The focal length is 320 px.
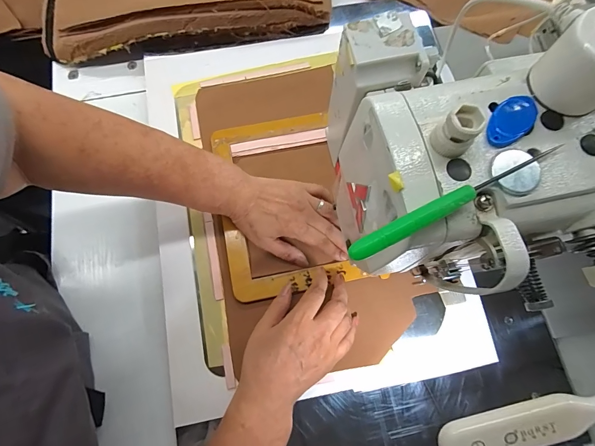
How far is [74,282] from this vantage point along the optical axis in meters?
0.421

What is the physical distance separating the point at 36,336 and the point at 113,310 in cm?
19.8

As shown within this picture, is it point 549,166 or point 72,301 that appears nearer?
point 549,166

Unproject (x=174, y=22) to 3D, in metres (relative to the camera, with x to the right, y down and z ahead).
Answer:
(-0.182, -0.298, 0.474)

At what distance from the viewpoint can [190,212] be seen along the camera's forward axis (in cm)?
42.1

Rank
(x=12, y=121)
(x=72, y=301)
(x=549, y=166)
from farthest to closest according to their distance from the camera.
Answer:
(x=72, y=301) → (x=12, y=121) → (x=549, y=166)

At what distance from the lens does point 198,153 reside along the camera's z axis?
348 millimetres

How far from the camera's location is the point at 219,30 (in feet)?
1.608

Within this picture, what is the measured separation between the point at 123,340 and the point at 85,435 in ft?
0.589

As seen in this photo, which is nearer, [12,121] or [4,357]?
[4,357]

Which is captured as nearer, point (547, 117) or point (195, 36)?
point (547, 117)

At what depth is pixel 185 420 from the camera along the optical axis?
359 mm

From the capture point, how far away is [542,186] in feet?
0.516

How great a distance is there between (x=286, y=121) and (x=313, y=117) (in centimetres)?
3.8

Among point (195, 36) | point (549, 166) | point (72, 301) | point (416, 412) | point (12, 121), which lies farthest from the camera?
point (195, 36)

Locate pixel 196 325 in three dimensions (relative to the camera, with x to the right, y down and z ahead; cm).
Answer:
(-12.8, 12.9, 40.5)

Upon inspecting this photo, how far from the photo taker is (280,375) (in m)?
0.312

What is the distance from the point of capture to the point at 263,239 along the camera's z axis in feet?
1.262

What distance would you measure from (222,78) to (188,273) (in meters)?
0.289

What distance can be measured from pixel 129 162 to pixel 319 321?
9.58 inches

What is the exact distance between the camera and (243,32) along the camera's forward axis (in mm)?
499

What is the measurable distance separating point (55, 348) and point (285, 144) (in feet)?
1.104

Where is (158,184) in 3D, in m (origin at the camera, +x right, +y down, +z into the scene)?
(-0.142, -0.039, 0.325)
